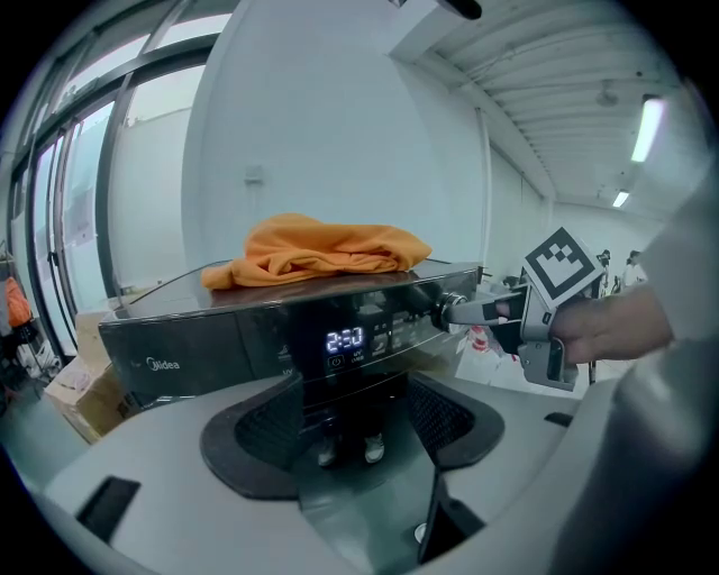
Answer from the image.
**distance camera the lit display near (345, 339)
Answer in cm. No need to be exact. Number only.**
17

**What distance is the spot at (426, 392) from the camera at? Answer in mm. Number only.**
71

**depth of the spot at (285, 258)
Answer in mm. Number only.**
175

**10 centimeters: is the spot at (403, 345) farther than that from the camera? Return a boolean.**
True

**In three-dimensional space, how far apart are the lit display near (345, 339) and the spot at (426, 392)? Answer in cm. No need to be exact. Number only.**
11

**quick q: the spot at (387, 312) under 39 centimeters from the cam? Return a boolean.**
True

